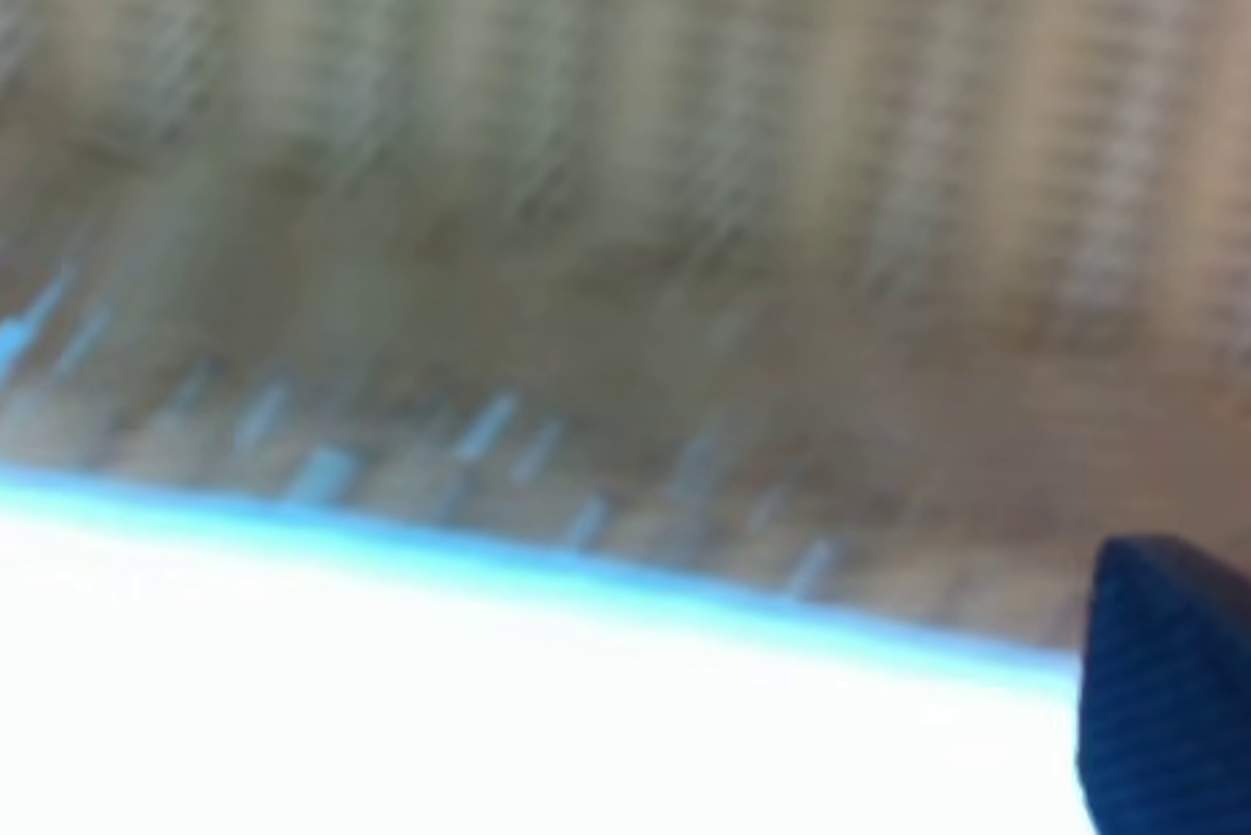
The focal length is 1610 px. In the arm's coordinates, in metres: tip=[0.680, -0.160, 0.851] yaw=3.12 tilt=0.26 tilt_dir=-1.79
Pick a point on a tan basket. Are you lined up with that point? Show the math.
Tan basket: pixel (111, 46)
Spot straight below the gripper: (386, 325)
Gap right in the picture ~ -0.039 m
Gap up in the picture ~ 0.041 m
Picture right, in the arm's axes = (cos(yaw), sin(yaw)) = (cos(3.12), sin(3.12)) = (-1.000, 0.022)
Picture up, in the arm's axes = (-sin(yaw), cos(yaw)) = (-0.022, -1.000)
Move = gap right * picture right + gap up * picture up = -0.039 * (-1.000, 0.022) + 0.041 * (-0.022, -1.000) = (0.038, -0.042) m
New position = tip + move = (0.680, -0.160) + (0.038, -0.042) = (0.718, -0.202) m
Distance to move = sqrt(0.038**2 + (-0.042)**2) = 0.057 m
Lined up (within 0.02 m)? 0.057 >= 0.02, so no
